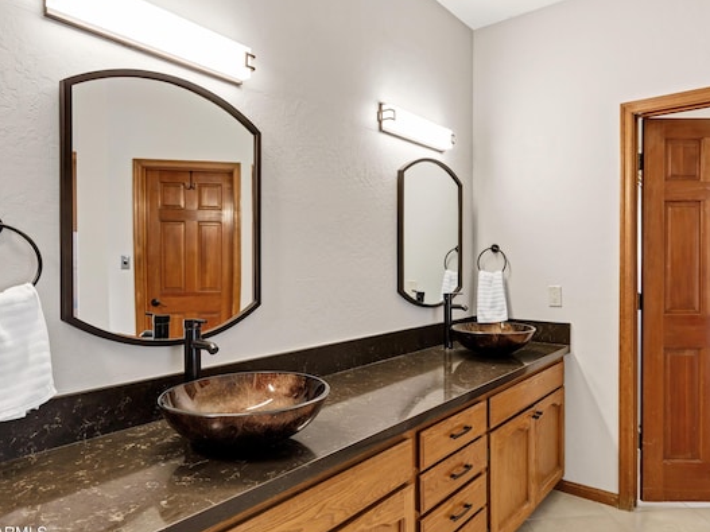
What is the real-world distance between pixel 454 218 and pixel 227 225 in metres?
1.56

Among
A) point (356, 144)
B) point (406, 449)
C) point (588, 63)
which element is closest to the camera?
point (406, 449)

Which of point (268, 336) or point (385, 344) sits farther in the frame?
point (385, 344)

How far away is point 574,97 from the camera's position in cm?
273

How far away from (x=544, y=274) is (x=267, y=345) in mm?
1716

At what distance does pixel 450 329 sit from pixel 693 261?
1360 millimetres

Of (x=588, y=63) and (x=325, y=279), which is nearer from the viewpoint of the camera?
(x=325, y=279)

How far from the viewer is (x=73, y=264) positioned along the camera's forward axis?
4.52 ft

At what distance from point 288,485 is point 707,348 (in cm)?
253

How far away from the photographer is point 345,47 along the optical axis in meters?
2.20

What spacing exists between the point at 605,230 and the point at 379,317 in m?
1.31

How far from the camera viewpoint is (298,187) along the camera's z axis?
1.99 m

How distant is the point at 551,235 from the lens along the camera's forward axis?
2808mm

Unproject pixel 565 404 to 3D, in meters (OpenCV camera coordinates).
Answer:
(1.17, 0.77, 2.75)

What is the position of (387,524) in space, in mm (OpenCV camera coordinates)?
(93, 733, 1425)

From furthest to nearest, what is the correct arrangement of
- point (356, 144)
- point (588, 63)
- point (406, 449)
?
point (588, 63) > point (356, 144) > point (406, 449)

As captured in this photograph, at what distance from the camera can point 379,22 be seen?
2396 mm

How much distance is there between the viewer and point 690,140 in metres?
2.61

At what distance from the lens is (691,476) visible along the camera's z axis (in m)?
2.63

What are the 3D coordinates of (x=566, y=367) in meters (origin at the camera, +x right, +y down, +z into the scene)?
(1.18, 0.56, 2.76)

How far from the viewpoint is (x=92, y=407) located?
140cm

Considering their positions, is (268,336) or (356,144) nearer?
(268,336)

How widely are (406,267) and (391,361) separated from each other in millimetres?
488
